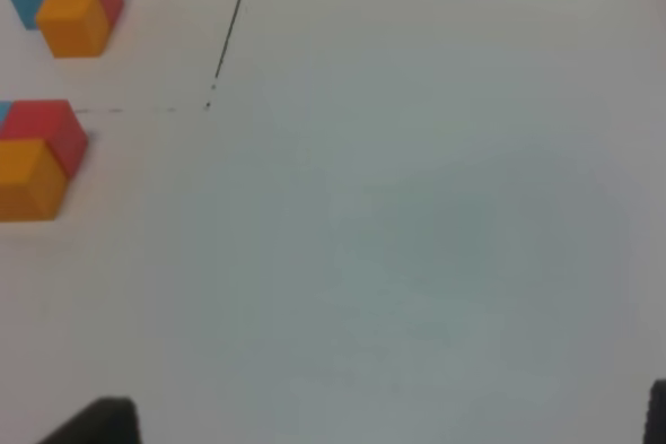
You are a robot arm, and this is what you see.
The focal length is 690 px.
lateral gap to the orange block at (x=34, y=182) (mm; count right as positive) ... -200
